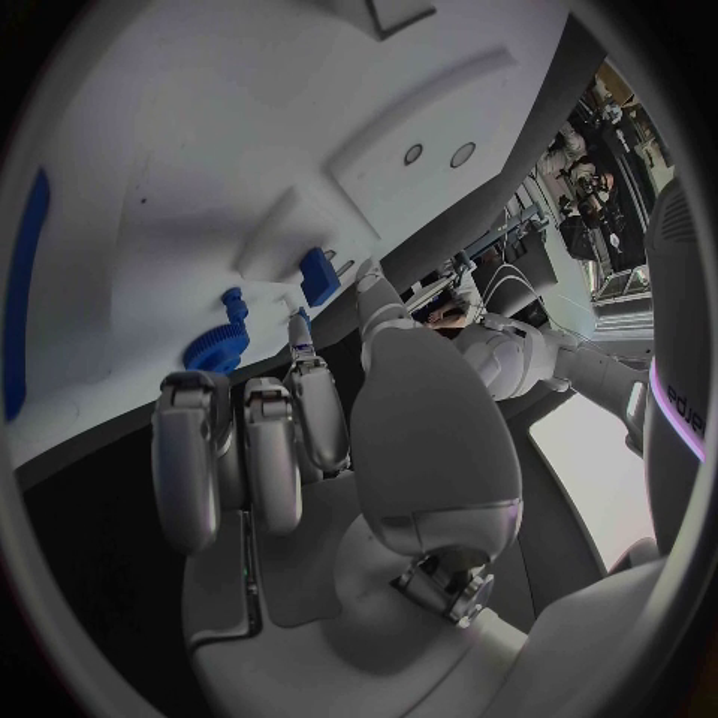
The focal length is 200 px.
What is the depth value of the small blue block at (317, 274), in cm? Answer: Approximately 11.6 centimeters.
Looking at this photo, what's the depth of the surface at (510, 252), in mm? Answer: 1052 millimeters or so.
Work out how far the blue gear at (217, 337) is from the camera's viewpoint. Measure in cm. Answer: That's 13.1 centimeters.
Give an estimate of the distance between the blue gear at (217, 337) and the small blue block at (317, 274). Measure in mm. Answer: 87 millimeters or so.
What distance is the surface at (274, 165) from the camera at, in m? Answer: 0.061 meters from the camera.
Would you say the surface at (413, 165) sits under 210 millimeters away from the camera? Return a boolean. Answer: True
